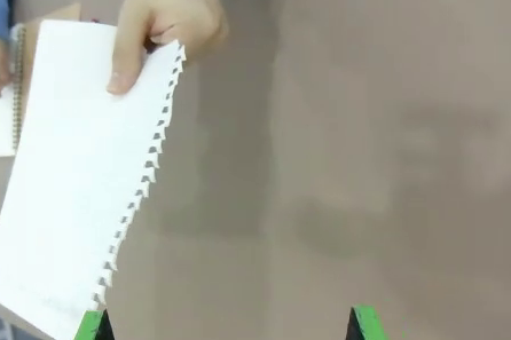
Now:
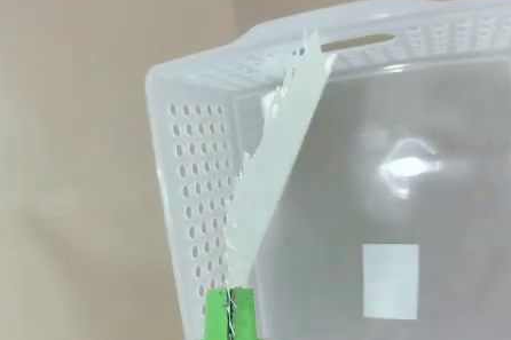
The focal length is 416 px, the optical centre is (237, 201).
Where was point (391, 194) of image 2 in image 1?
out of view
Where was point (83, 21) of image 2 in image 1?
[421, 15]
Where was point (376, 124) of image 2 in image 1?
out of view
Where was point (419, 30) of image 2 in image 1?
out of view
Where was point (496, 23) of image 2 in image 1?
out of view
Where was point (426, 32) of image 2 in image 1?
out of view
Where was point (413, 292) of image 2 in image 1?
out of view
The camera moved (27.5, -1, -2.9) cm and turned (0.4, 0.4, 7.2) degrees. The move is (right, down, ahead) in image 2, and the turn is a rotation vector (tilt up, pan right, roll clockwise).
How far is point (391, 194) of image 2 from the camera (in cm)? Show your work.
Same point in image 1: out of view, so can't triangulate
Depth ~ 24.0 cm
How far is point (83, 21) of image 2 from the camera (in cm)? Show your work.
Same point in image 1: (421, 15)
Lens distortion: too large to triangulate
Depth ~ 33.8 cm
